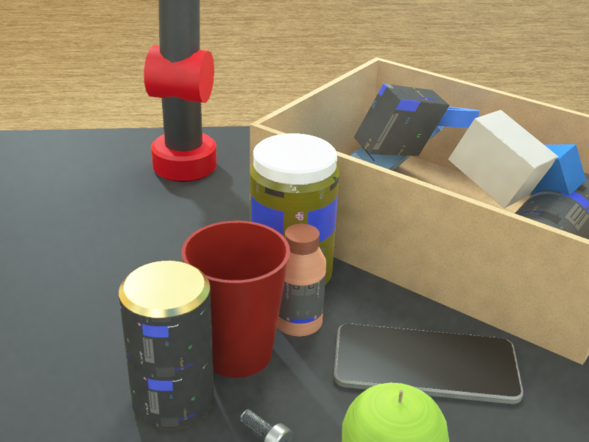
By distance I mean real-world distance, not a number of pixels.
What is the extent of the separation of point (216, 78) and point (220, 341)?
2.295m

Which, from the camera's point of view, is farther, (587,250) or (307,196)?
(307,196)

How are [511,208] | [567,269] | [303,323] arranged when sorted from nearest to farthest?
1. [567,269]
2. [303,323]
3. [511,208]

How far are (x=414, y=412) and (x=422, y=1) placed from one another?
3.498 m

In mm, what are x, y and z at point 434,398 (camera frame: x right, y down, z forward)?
(117, 149, 626)

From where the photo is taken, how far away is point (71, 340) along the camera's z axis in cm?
67.1

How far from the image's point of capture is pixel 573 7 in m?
3.729

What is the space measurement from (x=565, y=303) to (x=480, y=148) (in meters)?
0.175

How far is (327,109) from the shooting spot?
893mm

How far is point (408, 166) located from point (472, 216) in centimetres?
30.4

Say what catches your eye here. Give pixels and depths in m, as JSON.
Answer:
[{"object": "box", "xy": [502, 158], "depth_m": 0.722}, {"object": "bolt", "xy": [266, 428], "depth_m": 0.572}]

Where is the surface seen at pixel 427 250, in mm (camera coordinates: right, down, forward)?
(127, 28, 715)

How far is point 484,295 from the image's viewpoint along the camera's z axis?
0.697 metres

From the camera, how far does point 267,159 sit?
0.674 metres

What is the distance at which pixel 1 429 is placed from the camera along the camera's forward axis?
1.914 feet

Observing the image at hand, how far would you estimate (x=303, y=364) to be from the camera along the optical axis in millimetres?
655

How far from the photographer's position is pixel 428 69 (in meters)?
2.952
